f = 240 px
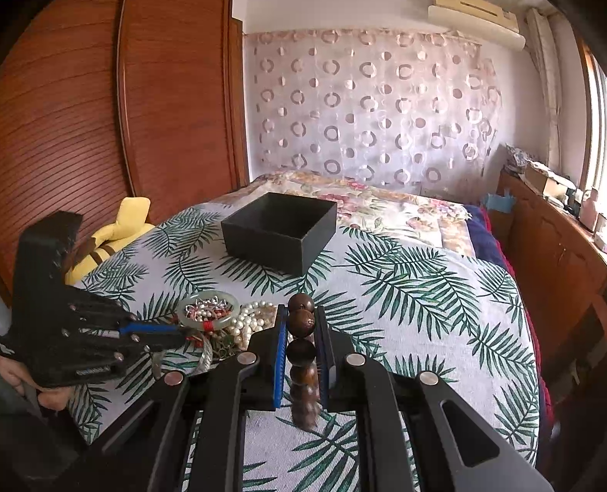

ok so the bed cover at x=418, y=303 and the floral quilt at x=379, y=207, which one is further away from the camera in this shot My answer is the floral quilt.
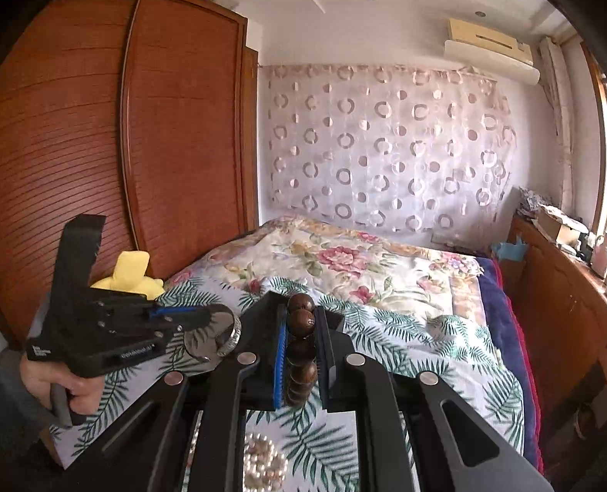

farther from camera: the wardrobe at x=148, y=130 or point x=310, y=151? Point x=310, y=151 lies farther out.
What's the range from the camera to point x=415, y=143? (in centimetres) Its depth is about 165.9 cm.
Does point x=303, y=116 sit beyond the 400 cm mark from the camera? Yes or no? No.
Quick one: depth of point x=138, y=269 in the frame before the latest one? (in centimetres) Looks like 31.9 cm.
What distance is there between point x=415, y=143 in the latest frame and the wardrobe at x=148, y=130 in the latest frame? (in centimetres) It comes to 183.6 cm.
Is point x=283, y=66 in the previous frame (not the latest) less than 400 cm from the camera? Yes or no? Yes.
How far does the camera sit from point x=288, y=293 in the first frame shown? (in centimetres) The camera is 27.6 cm from point x=288, y=293 in the first frame shown.
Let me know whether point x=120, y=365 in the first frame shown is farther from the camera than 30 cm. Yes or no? No.
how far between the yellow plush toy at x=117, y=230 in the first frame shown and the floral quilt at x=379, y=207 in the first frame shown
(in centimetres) I get 116.5 cm.
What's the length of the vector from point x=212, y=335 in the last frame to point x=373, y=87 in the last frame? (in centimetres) approx 207.6 cm
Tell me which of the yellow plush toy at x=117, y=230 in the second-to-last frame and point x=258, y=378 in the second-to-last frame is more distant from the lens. It would be the yellow plush toy at x=117, y=230 in the second-to-last frame.
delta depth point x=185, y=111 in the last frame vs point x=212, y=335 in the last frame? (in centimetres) About 52.1 cm.
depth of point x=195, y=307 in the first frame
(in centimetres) Point x=195, y=307 in the first frame sits about 23.0 cm away.
